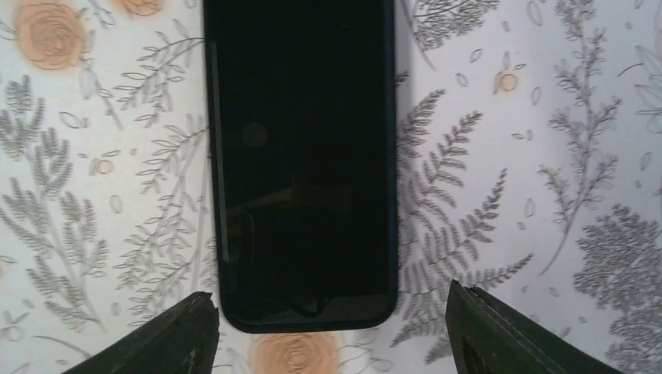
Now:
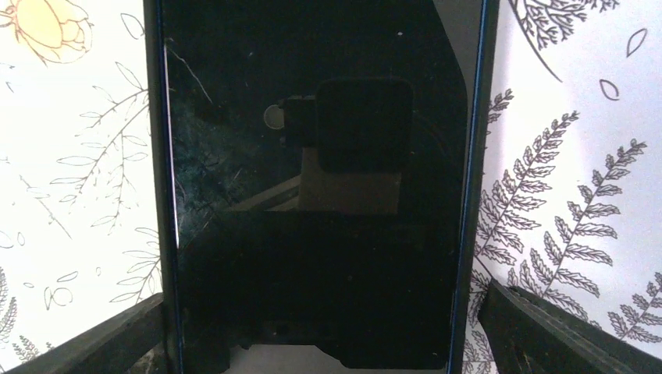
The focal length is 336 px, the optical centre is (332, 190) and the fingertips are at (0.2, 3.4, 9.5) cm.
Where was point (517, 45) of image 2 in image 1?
[411, 46]
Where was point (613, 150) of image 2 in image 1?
[463, 115]
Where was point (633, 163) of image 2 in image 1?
[475, 124]
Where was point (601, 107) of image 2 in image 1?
[457, 89]
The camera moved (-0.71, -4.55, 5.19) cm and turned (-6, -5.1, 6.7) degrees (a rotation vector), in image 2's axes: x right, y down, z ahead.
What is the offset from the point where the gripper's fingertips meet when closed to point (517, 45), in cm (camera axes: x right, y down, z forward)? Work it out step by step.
Same point in image 1: (411, 46)
Lens distortion: small
Corrected for the turn = (411, 46) rotated by (6, 5.1, -6.7) degrees = (428, -13)
Disparity in x = 428 - 517 = -89 px
Pixels from centre = 428 - 332 = 96 px
Depth = (focal length * move right - pixels from centre * move ahead) / disparity = (336 * (-0.71) - 96 * 5.19) / (-89) = (-238.56 - 498.24) / (-89) = -736.8 / (-89) = 8.3 cm
Right of the camera = (x - centre x) * depth / focal length = (517 - 332) * 8.3 / 336 = 4.6 cm
Down from the camera = (y - centre y) * depth / focal length = (45 - 190) * 8.3 / 336 = -3.6 cm
Offset = (right, down, depth) - fingertips = (4.6, -3.6, 8.3) - (0.2, 3.4, 9.5) = (4.4, -7.0, -1.2) cm
Would the fingertips close on that exact spot? no
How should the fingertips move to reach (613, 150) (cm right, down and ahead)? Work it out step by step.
Same point in image 1: (463, 115)
Lens distortion: small
Corrected for the turn = (463, 115) rotated by (6, 5.1, -6.7) degrees = (491, 55)
Disparity in x = 491 - 613 = -122 px
Pixels from centre = 491 - 332 = 159 px
Depth = (focal length * move right - pixels from centre * move ahead) / disparity = (336 * (-0.71) - 159 * 5.19) / (-122) = (-238.56 - 825.21) / (-122) = -1063.77 / (-122) = 8.7 cm
Right of the camera = (x - centre x) * depth / focal length = (613 - 332) * 8.7 / 336 = 7.3 cm
Down from the camera = (y - centre y) * depth / focal length = (150 - 190) * 8.7 / 336 = -1.0 cm
Offset = (right, down, depth) - fingertips = (7.3, -1.0, 8.7) - (0.2, 3.4, 9.5) = (7.1, -4.4, -0.8) cm
Would the fingertips close on that exact spot? no
